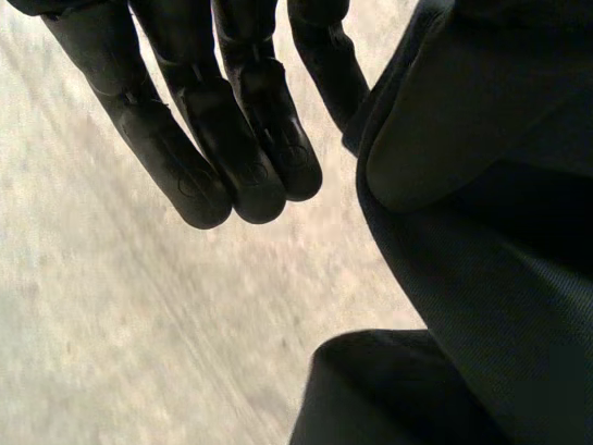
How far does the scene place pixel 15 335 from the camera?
51.8 centimetres

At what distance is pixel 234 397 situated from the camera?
596 mm

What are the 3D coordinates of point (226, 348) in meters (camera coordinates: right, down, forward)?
(-0.099, 0.179, 0.605)

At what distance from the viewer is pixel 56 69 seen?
1.946 feet

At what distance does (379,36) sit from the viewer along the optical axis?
0.84m

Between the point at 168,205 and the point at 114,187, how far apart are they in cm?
7.4

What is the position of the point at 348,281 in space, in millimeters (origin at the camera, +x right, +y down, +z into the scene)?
(85, 96, 696)

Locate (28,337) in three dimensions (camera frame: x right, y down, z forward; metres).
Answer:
(-0.326, 0.141, 0.522)

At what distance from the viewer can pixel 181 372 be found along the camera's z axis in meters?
0.58

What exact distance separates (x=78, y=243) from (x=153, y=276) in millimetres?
104

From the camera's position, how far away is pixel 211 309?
1.994 feet

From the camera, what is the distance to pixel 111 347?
0.55 metres

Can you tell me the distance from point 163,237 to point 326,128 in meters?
0.33

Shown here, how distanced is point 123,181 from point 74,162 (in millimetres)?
65

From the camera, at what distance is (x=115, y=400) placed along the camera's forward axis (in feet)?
1.78

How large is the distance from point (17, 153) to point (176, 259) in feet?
0.79

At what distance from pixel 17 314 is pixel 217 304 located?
0.24 m

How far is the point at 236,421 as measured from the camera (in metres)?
0.59
